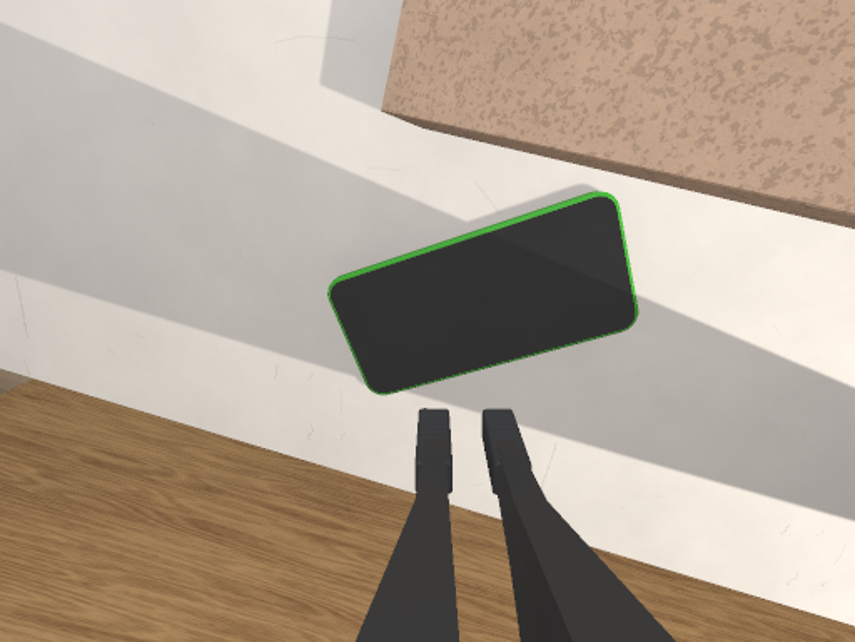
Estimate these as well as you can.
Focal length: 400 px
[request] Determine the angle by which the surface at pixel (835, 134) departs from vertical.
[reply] ~57 degrees
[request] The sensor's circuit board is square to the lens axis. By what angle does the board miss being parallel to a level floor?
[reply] ~21 degrees
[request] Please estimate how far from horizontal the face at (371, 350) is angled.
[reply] ~0 degrees
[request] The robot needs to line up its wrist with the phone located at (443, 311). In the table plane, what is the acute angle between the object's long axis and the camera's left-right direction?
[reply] ~19 degrees
